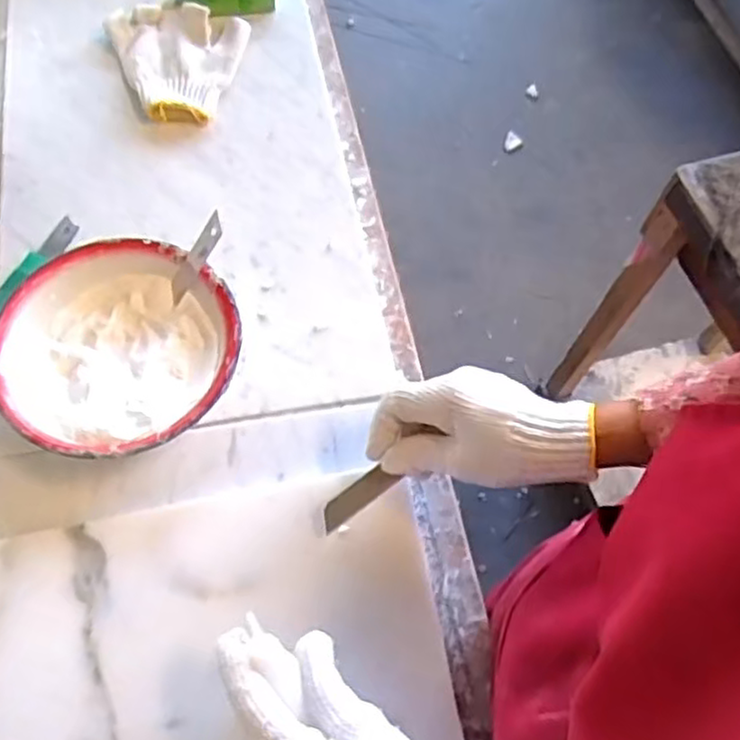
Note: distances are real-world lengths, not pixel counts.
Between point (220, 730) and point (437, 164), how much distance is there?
1591mm

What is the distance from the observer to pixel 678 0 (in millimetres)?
2164

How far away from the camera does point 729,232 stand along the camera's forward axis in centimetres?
73.7

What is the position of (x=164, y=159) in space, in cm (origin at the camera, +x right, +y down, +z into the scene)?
(-19.0, -19.5, 65.0)

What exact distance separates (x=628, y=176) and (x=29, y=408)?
5.403 feet

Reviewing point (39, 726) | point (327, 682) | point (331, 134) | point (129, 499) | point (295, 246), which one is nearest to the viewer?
point (327, 682)

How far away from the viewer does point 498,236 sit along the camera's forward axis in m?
1.738

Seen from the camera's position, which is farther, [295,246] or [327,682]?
[295,246]

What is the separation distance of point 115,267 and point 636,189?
1.529m

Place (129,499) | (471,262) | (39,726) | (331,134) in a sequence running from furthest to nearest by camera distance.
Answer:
(471,262), (331,134), (129,499), (39,726)

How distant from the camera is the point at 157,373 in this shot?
20.59 inches

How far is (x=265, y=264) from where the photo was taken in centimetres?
60.3

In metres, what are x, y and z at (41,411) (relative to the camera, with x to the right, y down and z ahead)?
(-0.226, 0.029, 0.486)

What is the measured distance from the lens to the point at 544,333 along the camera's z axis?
164.3cm

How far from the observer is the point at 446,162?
181.3cm

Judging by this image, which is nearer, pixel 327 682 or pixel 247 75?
pixel 327 682

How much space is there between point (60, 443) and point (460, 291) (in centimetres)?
130.7

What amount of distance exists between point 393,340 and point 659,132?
5.124ft

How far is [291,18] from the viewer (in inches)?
29.65

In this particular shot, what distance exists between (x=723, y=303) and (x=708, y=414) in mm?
548

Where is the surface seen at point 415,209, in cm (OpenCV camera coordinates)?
(11.2, -39.8, 175.5)

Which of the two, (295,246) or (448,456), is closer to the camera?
(448,456)

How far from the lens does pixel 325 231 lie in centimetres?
61.9
